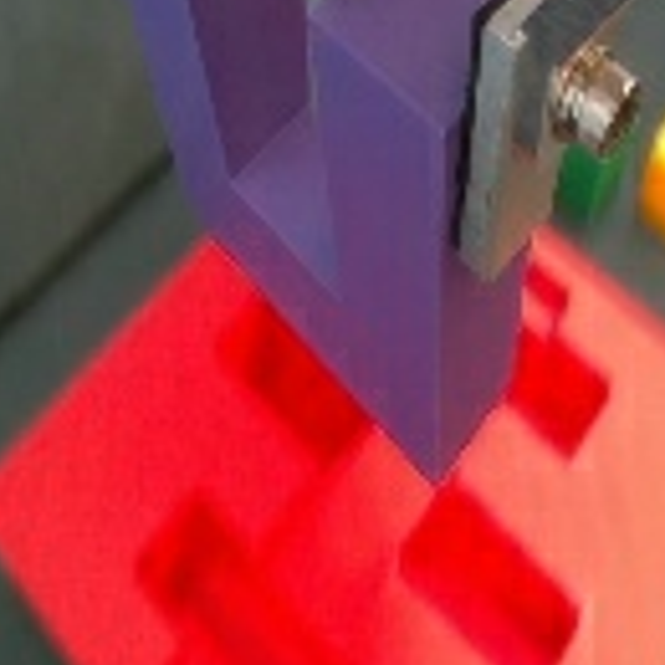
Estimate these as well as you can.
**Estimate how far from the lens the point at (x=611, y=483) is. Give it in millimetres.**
Around 307 millimetres.

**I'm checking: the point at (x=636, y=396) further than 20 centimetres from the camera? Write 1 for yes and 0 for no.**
1

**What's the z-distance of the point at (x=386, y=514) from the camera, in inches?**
Around 12.5 inches.

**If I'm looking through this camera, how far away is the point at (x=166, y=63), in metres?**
Around 0.195 metres.

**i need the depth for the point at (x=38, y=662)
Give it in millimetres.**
Around 343 millimetres.

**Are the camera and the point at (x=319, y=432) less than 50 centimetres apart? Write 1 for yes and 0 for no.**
1

